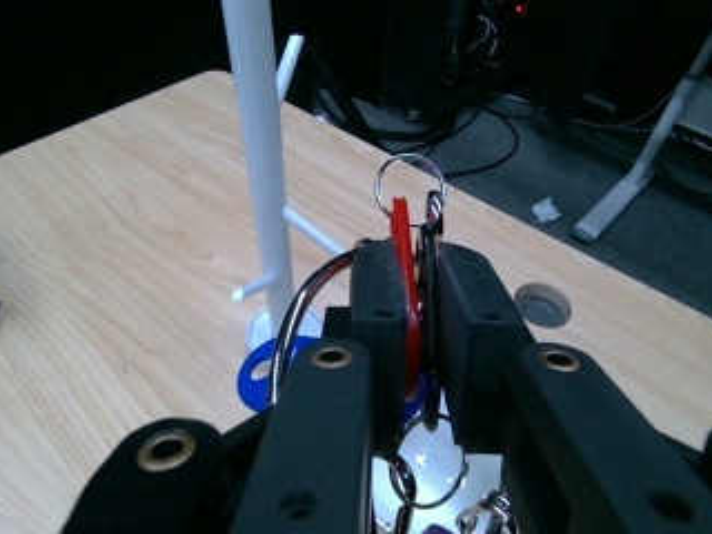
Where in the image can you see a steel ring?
(410, 176)

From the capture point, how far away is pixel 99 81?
38.76 inches

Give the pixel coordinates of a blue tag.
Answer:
(259,379)

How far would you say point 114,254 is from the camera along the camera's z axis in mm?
447

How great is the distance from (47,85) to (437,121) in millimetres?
1191

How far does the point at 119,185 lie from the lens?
512mm

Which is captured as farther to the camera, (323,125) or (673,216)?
(673,216)

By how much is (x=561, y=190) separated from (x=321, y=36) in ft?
2.95

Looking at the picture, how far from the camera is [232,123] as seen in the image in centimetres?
59.3

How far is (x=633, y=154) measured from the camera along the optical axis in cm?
162.9

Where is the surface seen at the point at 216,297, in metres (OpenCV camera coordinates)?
(-0.116, 0.025, 0.413)

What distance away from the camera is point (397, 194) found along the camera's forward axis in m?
0.51

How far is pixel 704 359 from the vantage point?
14.62 inches

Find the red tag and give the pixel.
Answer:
(403, 234)

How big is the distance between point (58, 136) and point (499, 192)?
1.23 m

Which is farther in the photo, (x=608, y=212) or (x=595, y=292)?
(x=608, y=212)

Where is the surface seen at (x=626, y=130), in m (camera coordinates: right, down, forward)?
(0.960, -0.486, 1.665)

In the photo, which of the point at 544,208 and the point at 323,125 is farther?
the point at 544,208

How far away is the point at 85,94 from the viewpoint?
97.8cm

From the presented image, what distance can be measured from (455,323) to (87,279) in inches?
16.69
